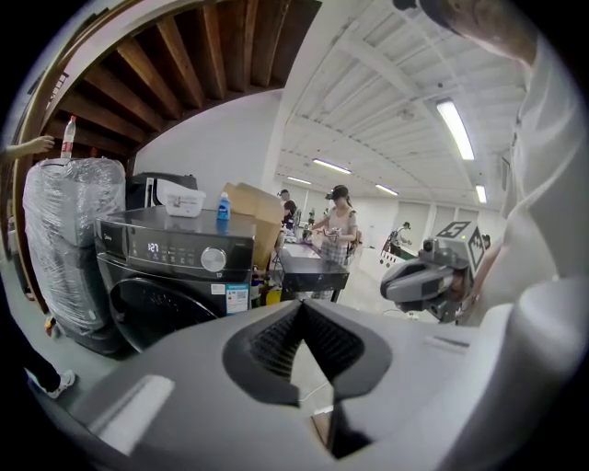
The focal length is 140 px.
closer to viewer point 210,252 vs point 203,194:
Point 210,252.
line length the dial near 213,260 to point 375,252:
3.57 m.
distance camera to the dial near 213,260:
0.32 m.
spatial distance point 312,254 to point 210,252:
1.05 m.
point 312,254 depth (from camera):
1.29 m.
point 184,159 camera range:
1.25 m.
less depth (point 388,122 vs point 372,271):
Point 388,122.
